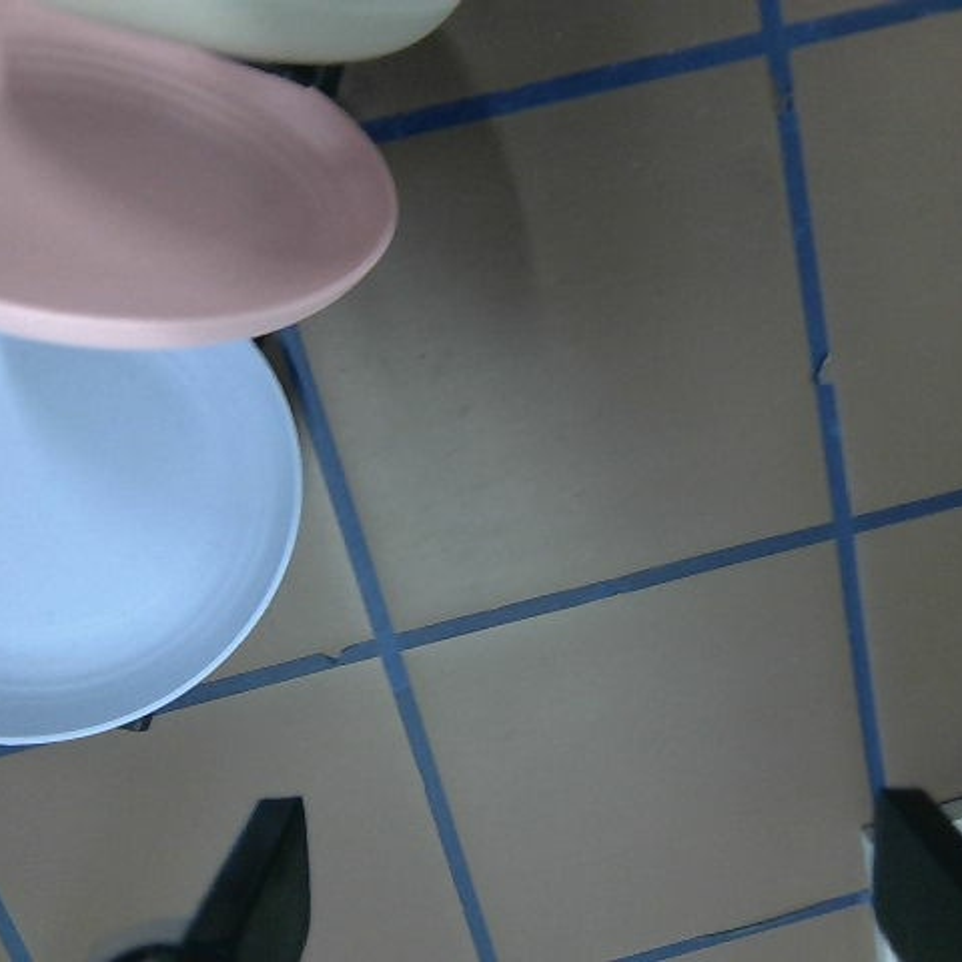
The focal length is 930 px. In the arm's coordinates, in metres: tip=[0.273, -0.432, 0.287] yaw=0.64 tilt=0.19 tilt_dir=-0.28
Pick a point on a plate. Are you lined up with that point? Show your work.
Plate: pixel (85, 512)
Where the gripper would land: (469, 448)
Offset right in the picture ≈ -0.172 m
Offset up in the picture ≈ -0.017 m
Picture right, in the arm's axes = (cos(yaw), sin(yaw)) = (cos(0.64), sin(0.64)) = (0.802, 0.597)
Picture up, in the arm's axes = (-sin(yaw), cos(yaw)) = (-0.597, 0.802)
Move = offset right · picture right + offset up · picture up = -0.172 · (0.802, 0.597) + (-0.017) · (-0.597, 0.802) = (-0.128, -0.116) m
New position = tip + move = (0.273, -0.432) + (-0.128, -0.116) = (0.145, -0.548) m
Length of the move = √((-0.128)² + (-0.116)²) = 0.173 m
Lined up (within 0.02 m)? 0.173 ≥ 0.02, so no
